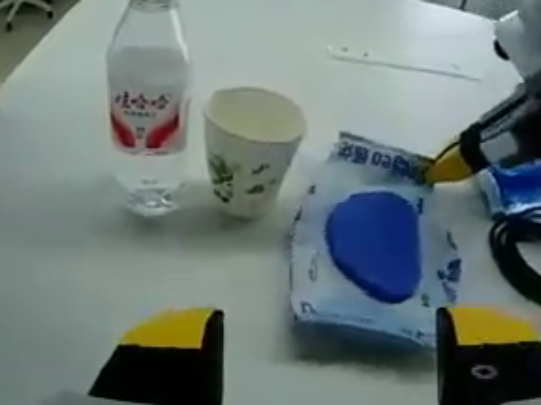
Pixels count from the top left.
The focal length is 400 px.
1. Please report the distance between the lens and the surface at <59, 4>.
262.2 cm or so.
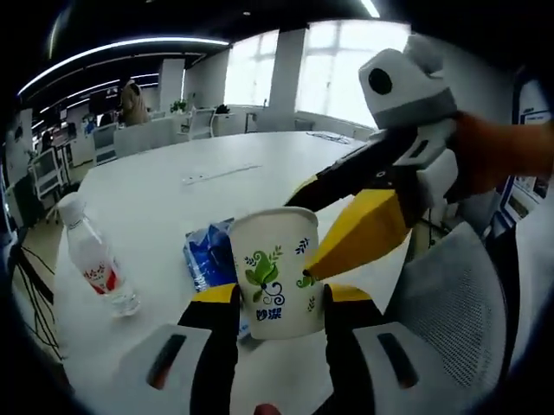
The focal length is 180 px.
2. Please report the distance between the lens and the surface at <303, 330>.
8.3 cm or so.
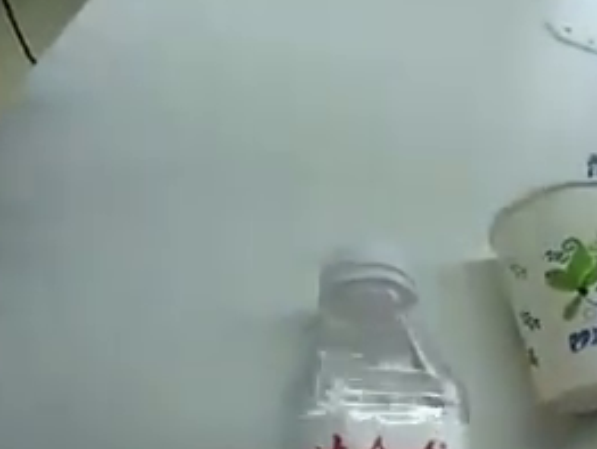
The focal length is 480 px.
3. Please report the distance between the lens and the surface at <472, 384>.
17.5 cm or so.
